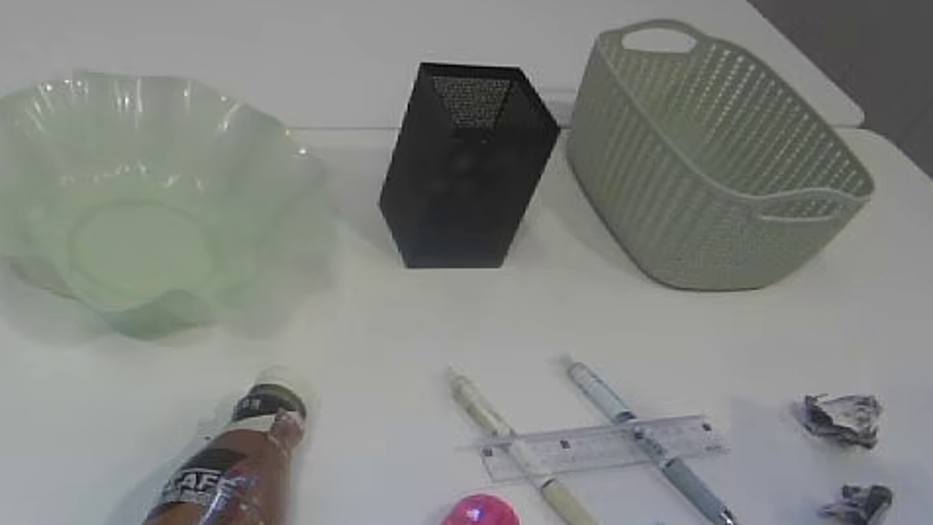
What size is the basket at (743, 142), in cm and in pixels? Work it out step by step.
Physical size ≈ 21.1 cm
Edge pixels: (592, 53), (802, 263)
Apparent size = √((802 - 592)² + (263 - 53)²) = 297 px
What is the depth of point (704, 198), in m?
0.619
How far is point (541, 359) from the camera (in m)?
0.607
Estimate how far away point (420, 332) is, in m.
0.600
